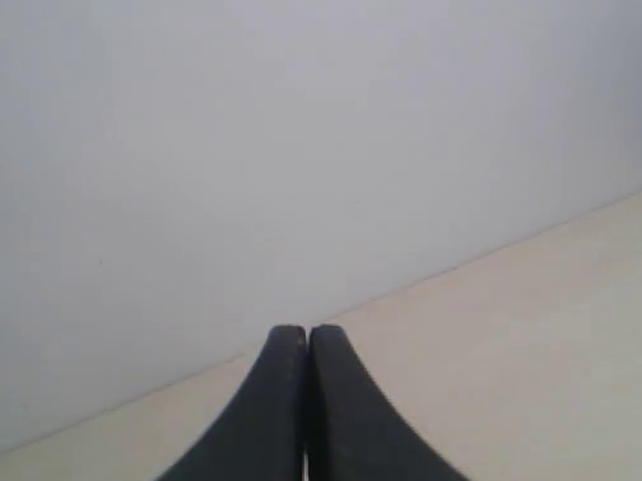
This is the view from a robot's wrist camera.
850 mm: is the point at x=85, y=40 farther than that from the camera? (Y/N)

N.

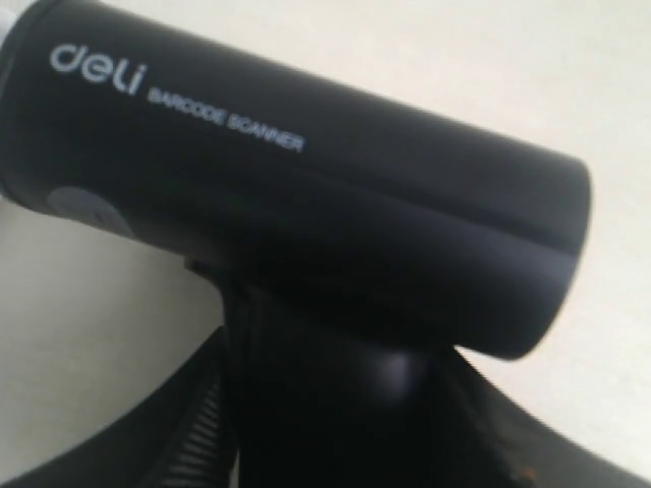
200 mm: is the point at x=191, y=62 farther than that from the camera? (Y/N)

N.

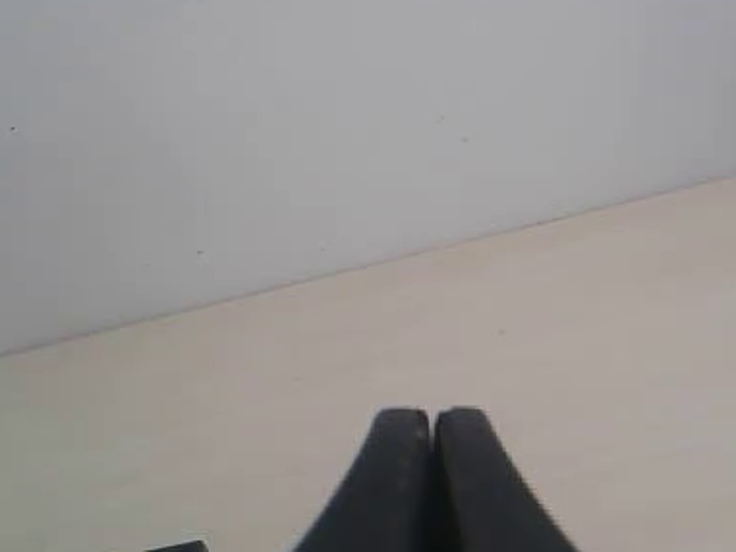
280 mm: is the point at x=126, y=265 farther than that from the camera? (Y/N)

Y.

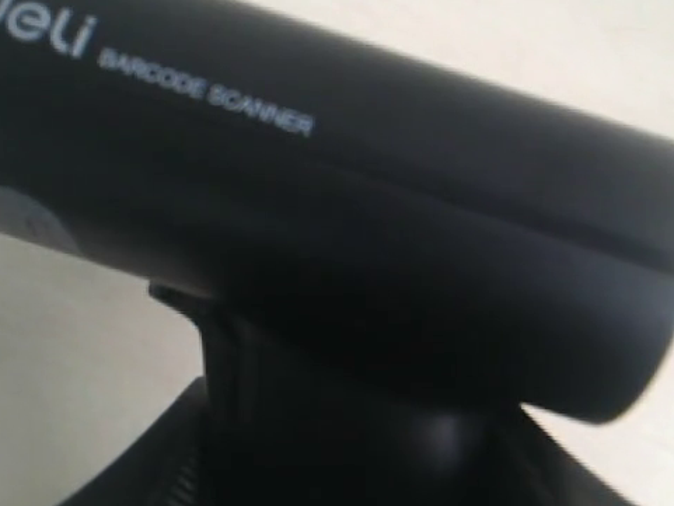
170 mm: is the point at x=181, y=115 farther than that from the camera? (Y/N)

N.

